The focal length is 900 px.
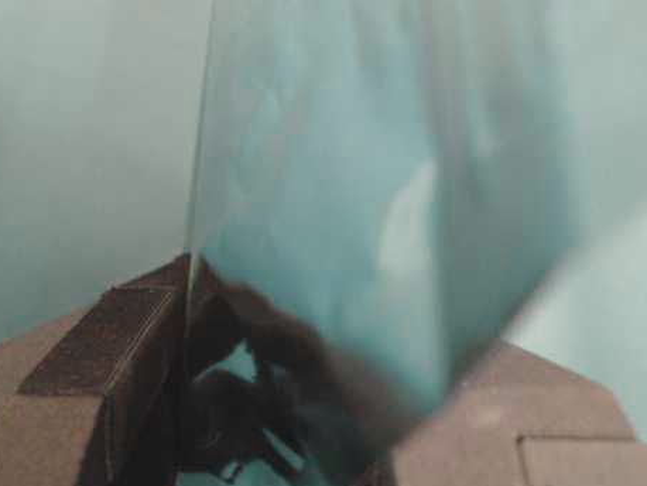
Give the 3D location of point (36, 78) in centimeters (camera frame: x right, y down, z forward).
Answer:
(-6.6, -3.8, 20.3)

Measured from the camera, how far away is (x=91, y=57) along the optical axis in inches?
8.14

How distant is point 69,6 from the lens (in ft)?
0.691

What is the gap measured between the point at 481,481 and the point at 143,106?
0.491ft

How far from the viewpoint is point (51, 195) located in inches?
7.70

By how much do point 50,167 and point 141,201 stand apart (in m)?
0.022

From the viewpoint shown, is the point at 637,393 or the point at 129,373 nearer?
the point at 129,373

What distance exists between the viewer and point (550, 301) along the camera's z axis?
0.709ft

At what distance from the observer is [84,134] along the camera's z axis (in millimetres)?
201

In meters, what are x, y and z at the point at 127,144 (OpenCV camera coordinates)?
(-0.044, -0.022, 0.202)

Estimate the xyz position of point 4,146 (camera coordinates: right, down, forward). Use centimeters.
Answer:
(-7.1, -2.2, 19.7)

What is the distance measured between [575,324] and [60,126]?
0.415 feet

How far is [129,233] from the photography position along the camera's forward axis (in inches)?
7.74

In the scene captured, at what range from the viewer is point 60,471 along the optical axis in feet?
0.250

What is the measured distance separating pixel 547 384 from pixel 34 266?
0.432 ft

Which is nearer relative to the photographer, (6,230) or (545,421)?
(545,421)

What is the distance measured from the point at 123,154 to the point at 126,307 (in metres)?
0.093

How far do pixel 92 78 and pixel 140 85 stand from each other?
0.036ft

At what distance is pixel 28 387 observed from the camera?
0.088m

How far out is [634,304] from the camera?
21.0cm

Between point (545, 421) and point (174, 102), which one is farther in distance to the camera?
point (174, 102)
